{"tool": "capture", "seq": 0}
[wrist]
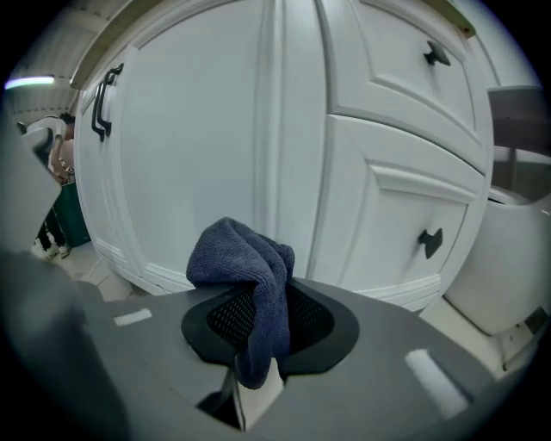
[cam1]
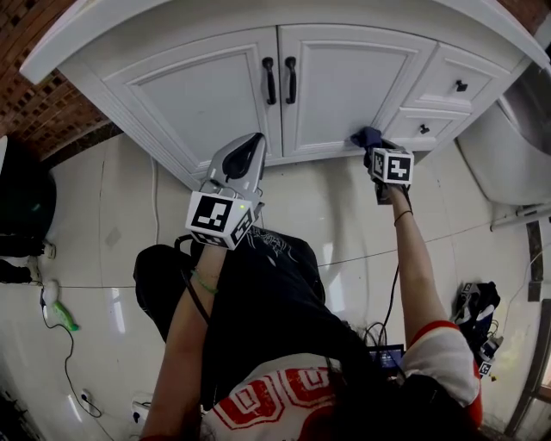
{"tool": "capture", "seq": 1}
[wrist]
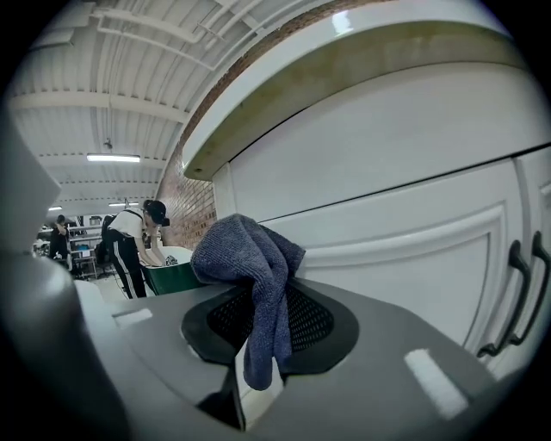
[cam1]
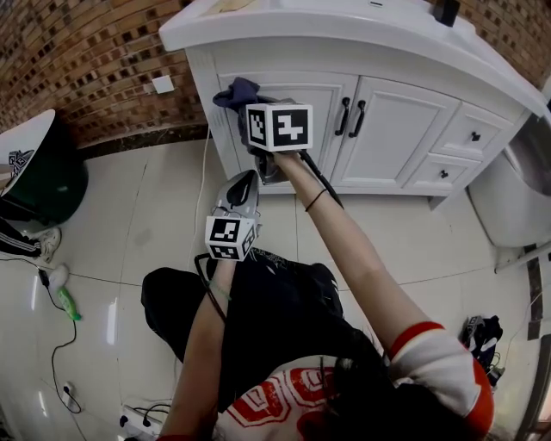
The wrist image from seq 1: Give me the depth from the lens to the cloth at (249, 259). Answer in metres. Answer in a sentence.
From the lens, the cloth at (249, 259) is about 0.085 meters away.
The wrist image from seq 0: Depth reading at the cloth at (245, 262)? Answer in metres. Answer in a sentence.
Along the camera's viewing axis, the cloth at (245, 262) is 0.083 meters out.
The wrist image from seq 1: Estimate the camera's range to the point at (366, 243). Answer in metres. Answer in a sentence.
The point at (366, 243) sits 0.077 meters from the camera.
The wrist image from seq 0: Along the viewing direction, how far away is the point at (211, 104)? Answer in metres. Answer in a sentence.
Measured from the camera, the point at (211, 104) is 0.083 meters away.
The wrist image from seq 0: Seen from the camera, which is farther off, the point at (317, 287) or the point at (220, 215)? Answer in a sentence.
Of the point at (317, 287) and the point at (220, 215), the more remote from the camera is the point at (220, 215).
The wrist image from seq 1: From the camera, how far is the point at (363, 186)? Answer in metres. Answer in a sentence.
The point at (363, 186) lies at roughly 0.076 meters from the camera.
